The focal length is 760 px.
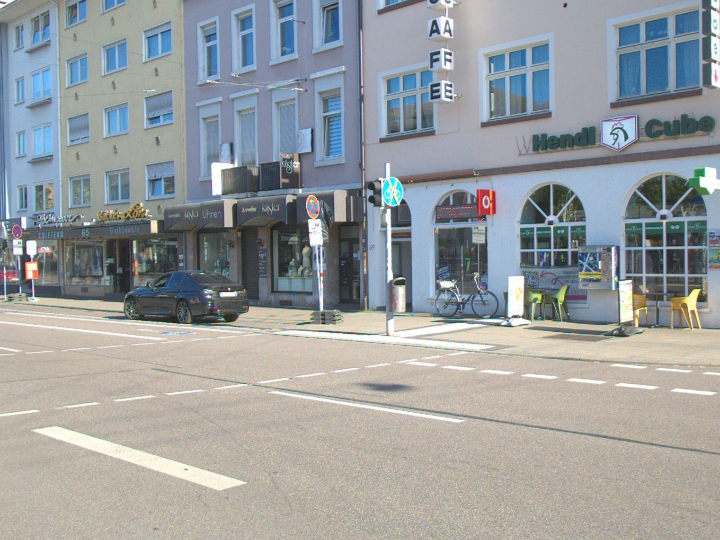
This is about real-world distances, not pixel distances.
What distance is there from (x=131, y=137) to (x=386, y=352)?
2457 cm

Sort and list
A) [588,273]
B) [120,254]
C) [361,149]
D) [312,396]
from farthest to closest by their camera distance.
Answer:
1. [120,254]
2. [361,149]
3. [588,273]
4. [312,396]

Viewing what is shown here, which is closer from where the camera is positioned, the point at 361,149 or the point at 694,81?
the point at 694,81

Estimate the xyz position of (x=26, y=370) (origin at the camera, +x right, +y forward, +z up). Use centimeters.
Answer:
(-453, 1057, -130)

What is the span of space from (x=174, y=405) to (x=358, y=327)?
9440mm

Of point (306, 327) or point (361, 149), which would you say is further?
point (361, 149)

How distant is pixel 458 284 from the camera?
20656 mm

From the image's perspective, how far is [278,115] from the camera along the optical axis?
89.8ft

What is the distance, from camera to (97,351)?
13.6 metres

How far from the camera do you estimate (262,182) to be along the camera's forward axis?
91.5 feet

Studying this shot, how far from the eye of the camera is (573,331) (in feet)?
51.7

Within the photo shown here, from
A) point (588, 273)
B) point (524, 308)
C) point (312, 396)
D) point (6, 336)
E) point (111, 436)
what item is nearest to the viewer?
point (111, 436)

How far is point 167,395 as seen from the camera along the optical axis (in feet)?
29.4

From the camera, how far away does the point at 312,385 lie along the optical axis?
9565 mm

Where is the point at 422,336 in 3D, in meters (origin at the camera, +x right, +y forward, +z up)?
(1.25, 15.30, -1.27)

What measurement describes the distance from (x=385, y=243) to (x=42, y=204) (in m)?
24.9

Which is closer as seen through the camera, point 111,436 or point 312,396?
point 111,436

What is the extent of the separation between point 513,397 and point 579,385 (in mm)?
1143

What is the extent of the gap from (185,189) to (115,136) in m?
5.90

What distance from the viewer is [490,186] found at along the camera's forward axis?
2066 cm

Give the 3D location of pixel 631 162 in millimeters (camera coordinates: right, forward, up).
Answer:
(6536, 18151, 2463)

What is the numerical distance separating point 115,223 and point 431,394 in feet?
86.3

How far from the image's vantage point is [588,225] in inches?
748
